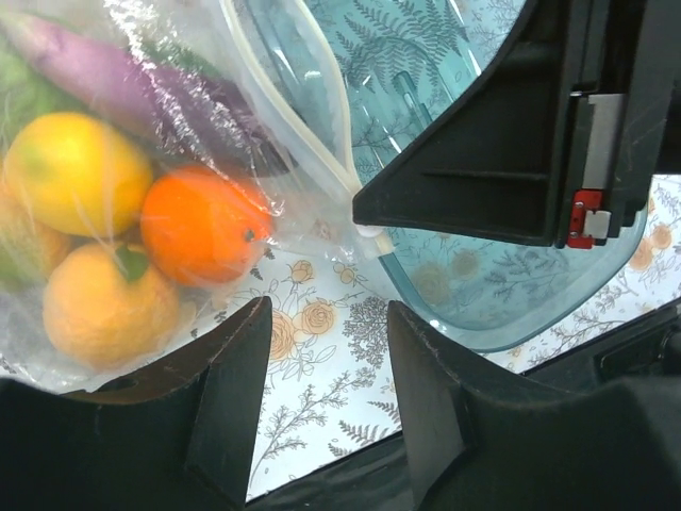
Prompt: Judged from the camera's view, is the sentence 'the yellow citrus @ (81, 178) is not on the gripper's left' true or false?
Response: false

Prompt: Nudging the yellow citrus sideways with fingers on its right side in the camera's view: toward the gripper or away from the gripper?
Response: away from the gripper

